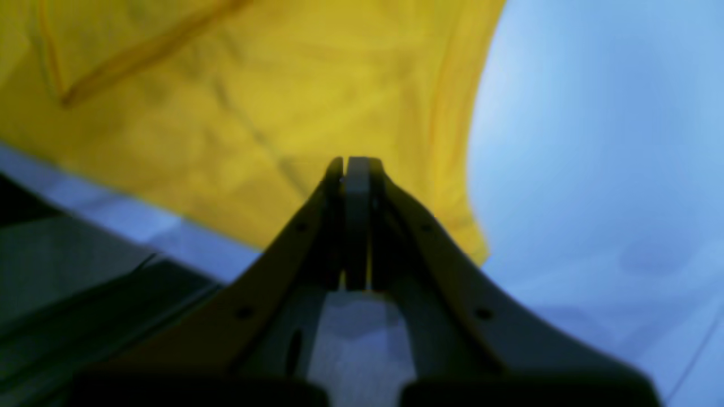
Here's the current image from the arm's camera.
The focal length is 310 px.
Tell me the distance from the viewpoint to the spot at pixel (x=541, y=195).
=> 14.3 centimetres
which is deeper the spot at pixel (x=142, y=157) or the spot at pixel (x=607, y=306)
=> The spot at pixel (x=142, y=157)
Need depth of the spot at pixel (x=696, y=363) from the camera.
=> 14.4 centimetres
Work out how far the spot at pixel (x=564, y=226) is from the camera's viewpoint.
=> 14.4 centimetres
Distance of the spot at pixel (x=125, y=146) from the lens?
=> 17.1 centimetres
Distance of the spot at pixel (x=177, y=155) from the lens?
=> 16.8 centimetres
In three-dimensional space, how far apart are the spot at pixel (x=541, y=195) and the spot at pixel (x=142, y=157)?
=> 20.7 centimetres
